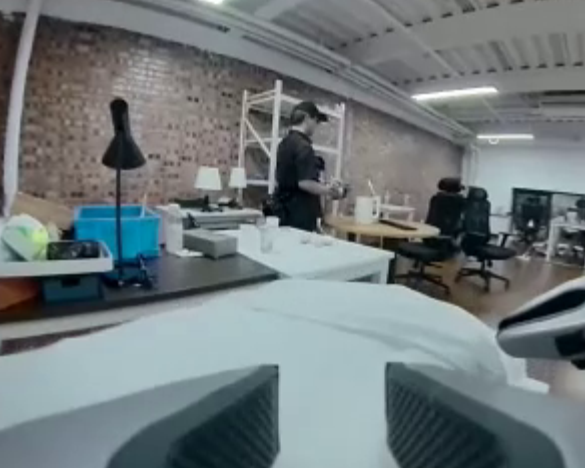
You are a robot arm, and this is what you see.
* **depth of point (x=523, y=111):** 407.8 centimeters
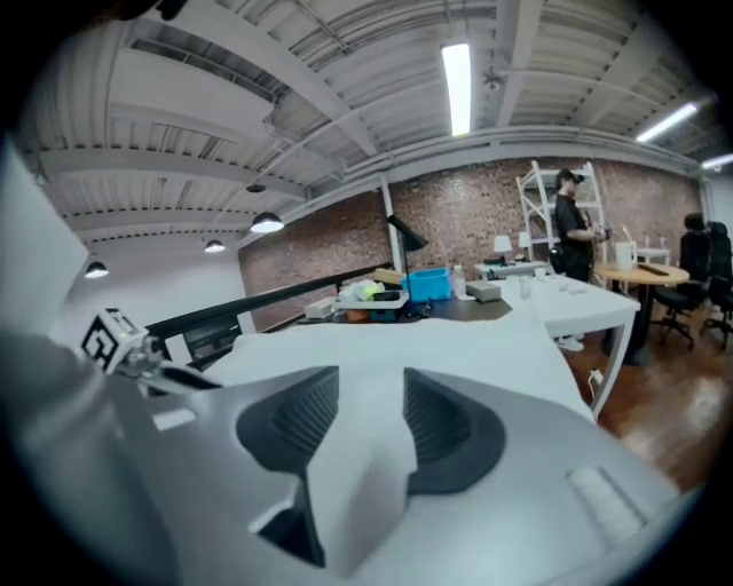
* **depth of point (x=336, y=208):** 336.8 centimeters
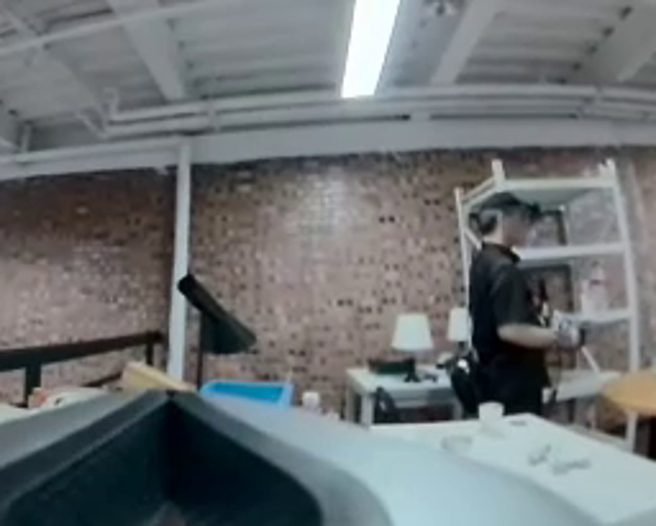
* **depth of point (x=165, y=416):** 10.0 centimeters
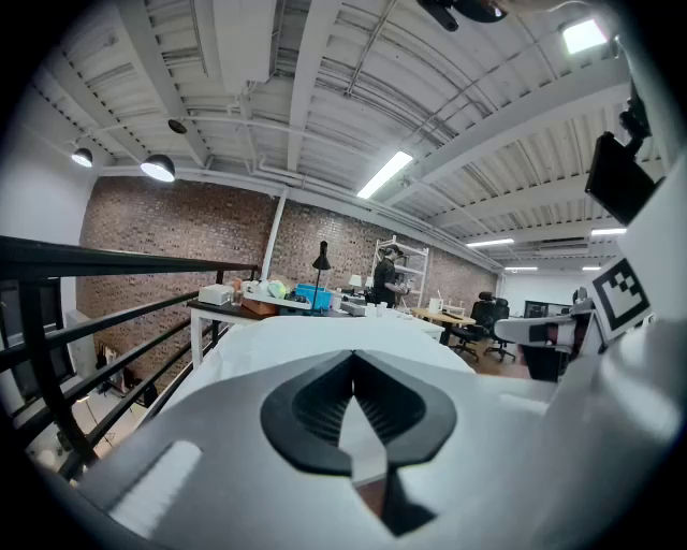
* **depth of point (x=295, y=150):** 199.5 centimeters
